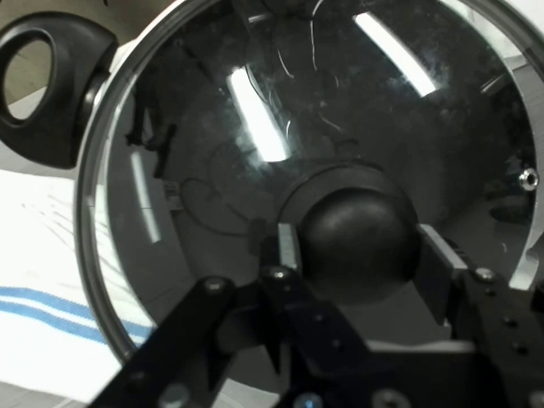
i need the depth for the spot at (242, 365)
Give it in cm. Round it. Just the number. 21
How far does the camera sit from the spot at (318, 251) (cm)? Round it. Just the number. 15
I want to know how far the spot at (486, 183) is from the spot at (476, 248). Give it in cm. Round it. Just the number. 3
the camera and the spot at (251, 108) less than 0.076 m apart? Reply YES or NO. NO
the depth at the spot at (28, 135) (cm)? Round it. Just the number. 22
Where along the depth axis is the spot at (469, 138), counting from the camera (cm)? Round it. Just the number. 19
